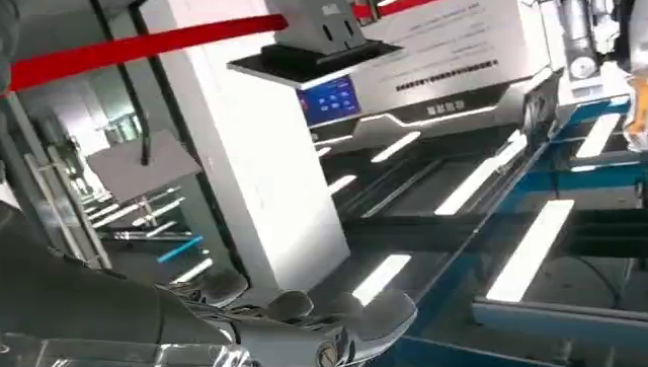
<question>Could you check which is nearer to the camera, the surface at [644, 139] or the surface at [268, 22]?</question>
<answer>The surface at [268, 22]</answer>
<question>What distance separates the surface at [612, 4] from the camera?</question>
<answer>6.1 feet</answer>
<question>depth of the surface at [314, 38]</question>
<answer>4.2 feet</answer>
